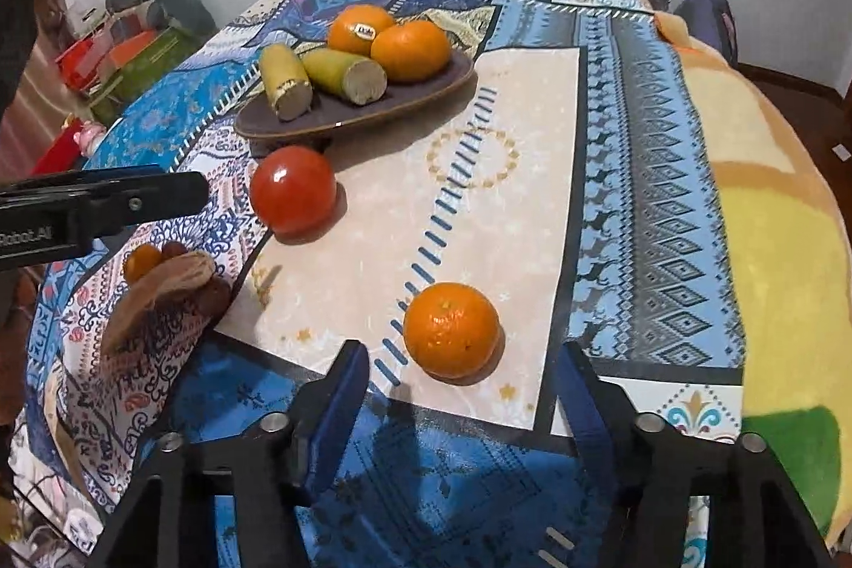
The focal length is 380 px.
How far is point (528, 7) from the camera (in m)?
0.350
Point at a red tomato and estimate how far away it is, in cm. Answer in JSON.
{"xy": [293, 186], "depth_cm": 17.3}
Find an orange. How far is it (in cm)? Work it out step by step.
Position in the image: (451, 326)
Edge pixels: (403, 330), (499, 330)
Apparent size = 499 - 403 = 96 px
True size: about 3.6 cm
Depth = focal length * true size / apparent size = 380 * 3.6 / 96 = 14.2 cm
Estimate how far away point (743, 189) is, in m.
0.174
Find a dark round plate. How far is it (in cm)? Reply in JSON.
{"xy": [259, 120], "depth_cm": 25.2}
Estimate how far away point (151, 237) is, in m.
0.221
